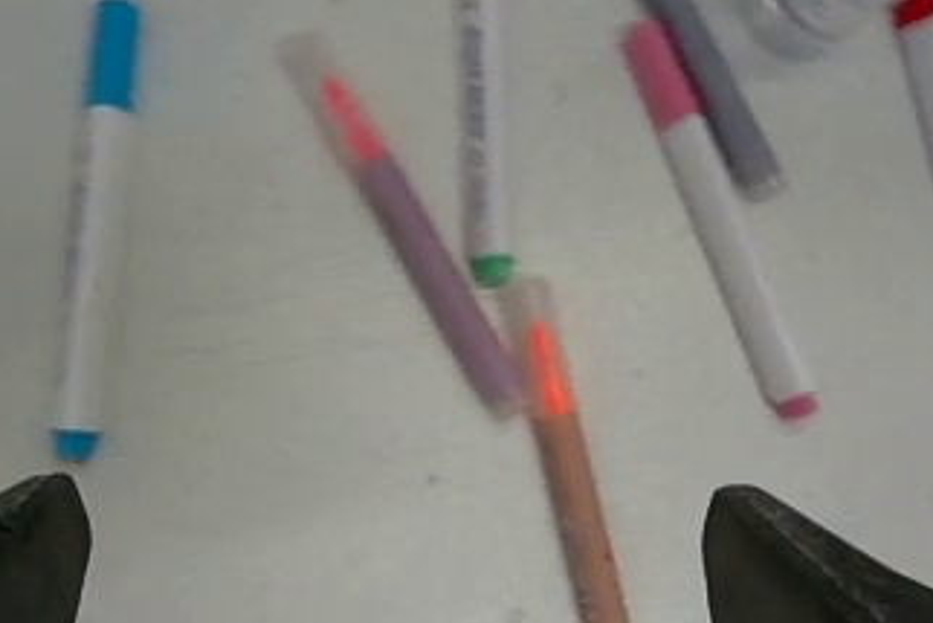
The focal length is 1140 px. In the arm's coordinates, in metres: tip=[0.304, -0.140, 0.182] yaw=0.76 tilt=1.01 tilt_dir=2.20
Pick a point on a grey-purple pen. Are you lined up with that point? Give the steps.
Grey-purple pen: at (308, 56)
Going straight down, the gripper lands at: (296, 507)
Gap right in the picture: about 0.001 m
Gap up in the picture: about 0.126 m
Picture right, in the arm's axes = (cos(yaw), sin(yaw)) = (cos(0.76), sin(0.76)) = (0.725, 0.689)
Picture up, in the arm's axes = (-sin(yaw), cos(yaw)) = (-0.689, 0.725)
Move = gap right * picture right + gap up * picture up = 0.001 * (0.725, 0.689) + 0.126 * (-0.689, 0.725) = (-0.086, 0.092) m
Goal = tip + move = (0.304, -0.140) + (-0.086, 0.092) = (0.218, -0.048) m
Distance to move = sqrt((-0.086)^2 + 0.092^2) = 0.126 m
Lined up (within 0.02 m)? 0.126 >= 0.02, so no
